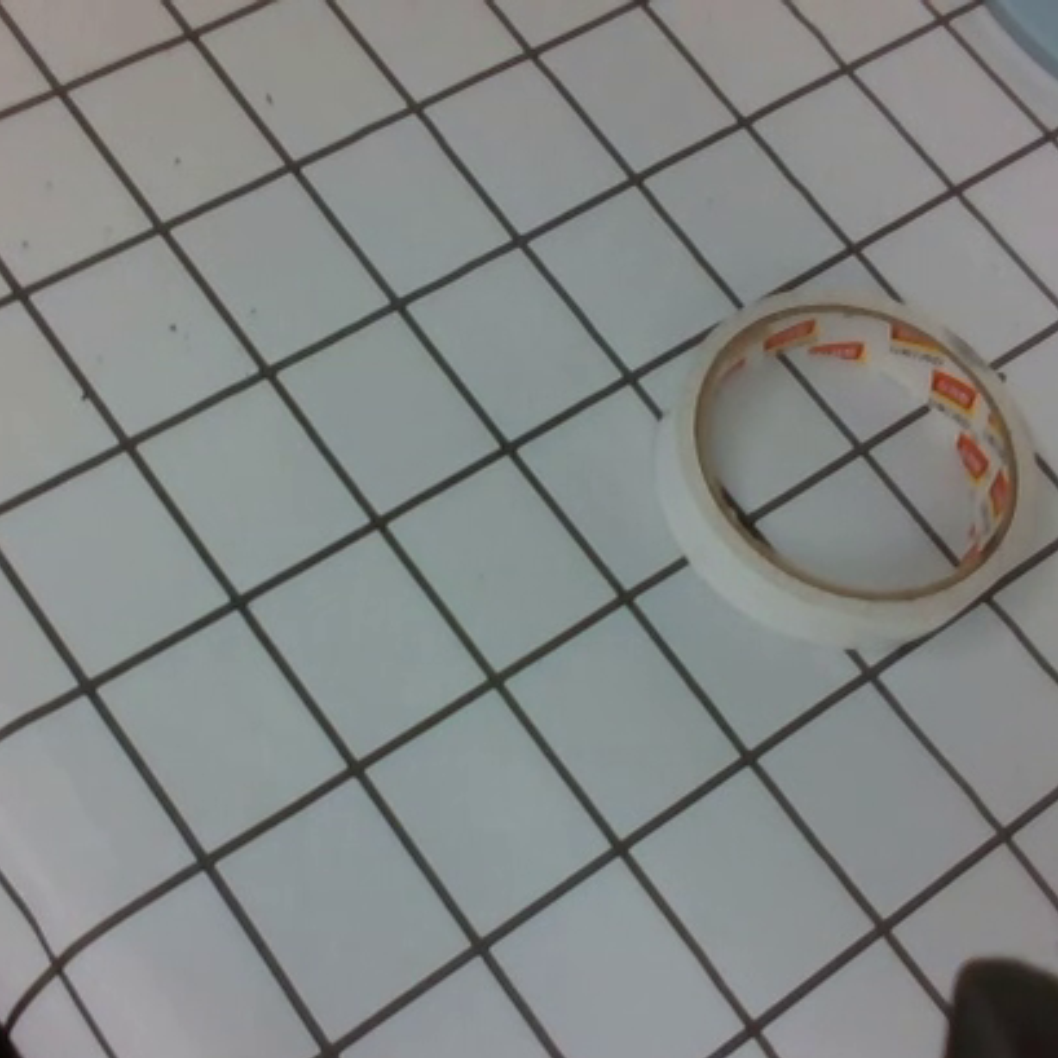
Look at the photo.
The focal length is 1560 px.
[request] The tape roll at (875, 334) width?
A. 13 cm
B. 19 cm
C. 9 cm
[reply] C
